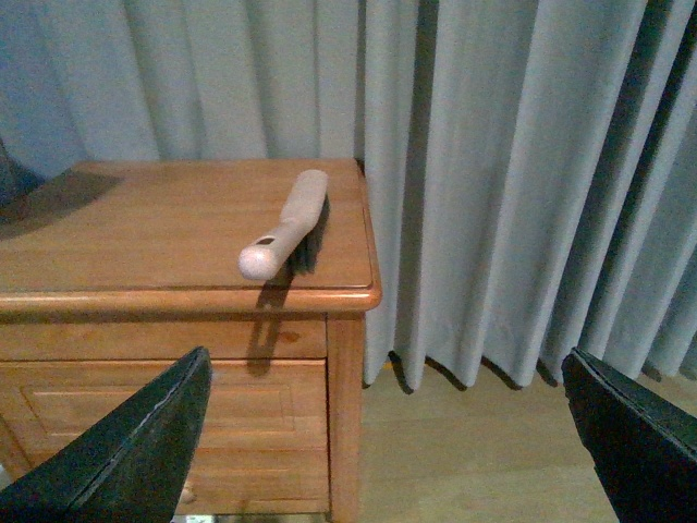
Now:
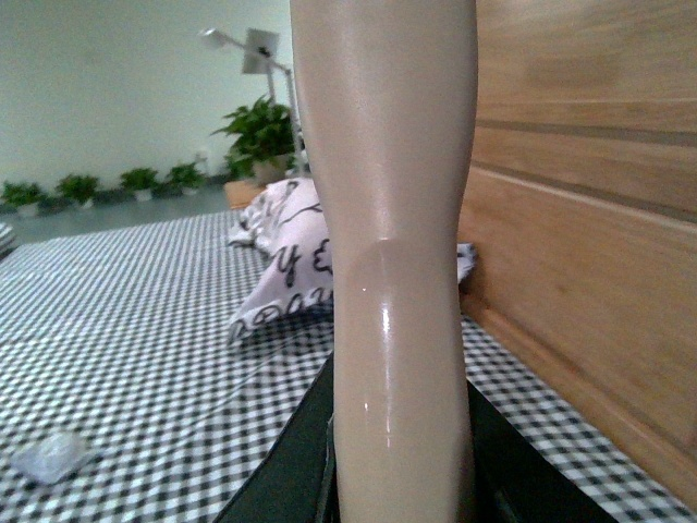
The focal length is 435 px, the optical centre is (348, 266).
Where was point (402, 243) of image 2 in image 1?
moved
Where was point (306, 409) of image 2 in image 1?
on the gripper
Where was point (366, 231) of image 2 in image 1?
moved
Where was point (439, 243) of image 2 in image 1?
moved
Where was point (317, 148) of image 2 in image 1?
moved
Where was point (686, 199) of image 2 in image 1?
out of view
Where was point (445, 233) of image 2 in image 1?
moved
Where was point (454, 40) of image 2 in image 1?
moved
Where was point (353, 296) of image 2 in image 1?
moved
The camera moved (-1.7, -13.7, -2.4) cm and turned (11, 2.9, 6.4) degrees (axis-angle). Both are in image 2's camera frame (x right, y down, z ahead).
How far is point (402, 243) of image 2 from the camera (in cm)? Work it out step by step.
Same point in image 1: it moved, so can't triangulate
Depth ≈ 7.8 cm
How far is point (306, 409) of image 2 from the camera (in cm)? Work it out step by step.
Same point in image 1: it moves with the camera, so can't triangulate
Depth ≈ 7.9 cm
